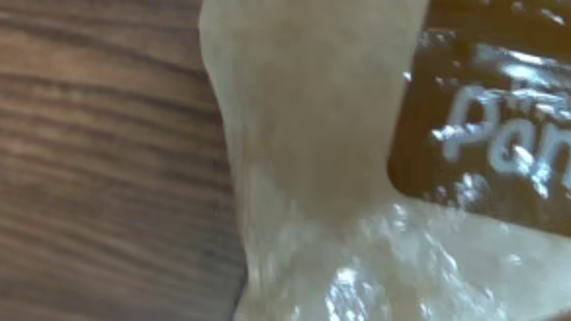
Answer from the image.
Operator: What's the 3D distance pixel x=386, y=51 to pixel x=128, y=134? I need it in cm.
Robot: 6.7 cm
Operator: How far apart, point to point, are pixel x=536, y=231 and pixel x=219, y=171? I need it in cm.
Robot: 7.6 cm
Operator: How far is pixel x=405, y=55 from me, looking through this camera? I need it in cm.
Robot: 13.7 cm
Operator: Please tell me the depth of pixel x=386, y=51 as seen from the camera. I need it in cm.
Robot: 13.8 cm
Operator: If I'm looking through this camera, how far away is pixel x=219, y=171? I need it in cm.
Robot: 15.9 cm
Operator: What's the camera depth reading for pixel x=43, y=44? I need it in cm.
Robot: 15.7 cm
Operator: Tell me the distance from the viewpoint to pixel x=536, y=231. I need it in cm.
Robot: 14.3 cm
